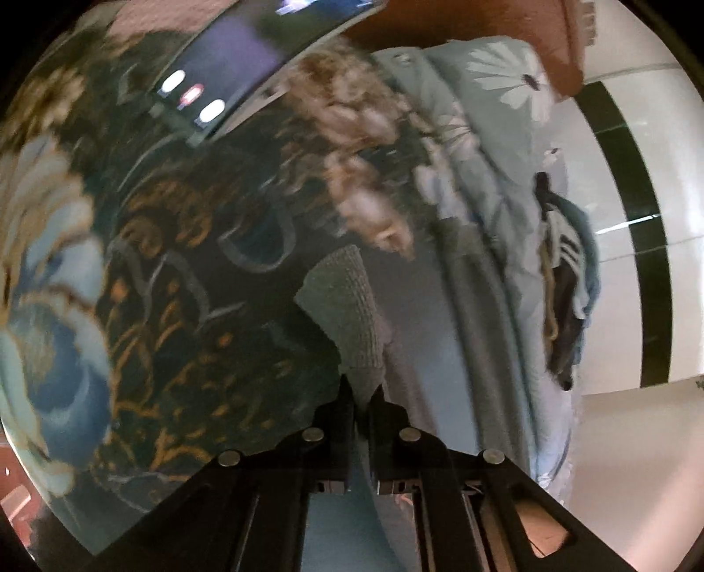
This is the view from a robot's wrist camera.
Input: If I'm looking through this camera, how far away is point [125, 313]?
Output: 10.3cm.
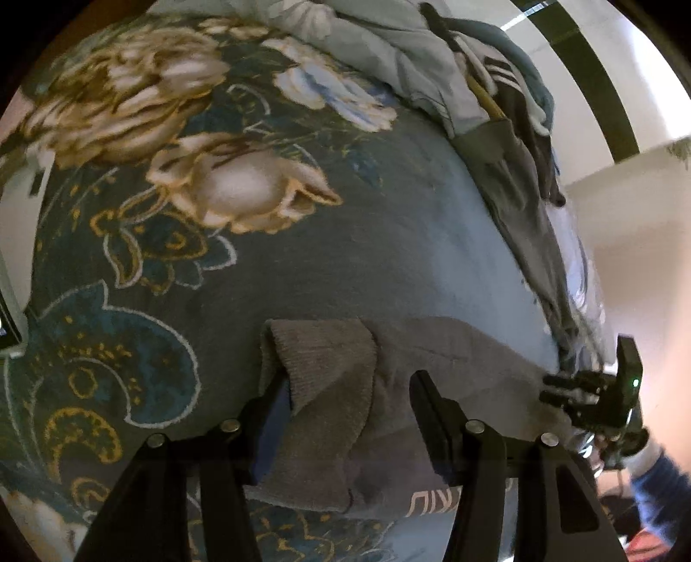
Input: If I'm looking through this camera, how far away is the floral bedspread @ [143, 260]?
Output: 10.5cm.
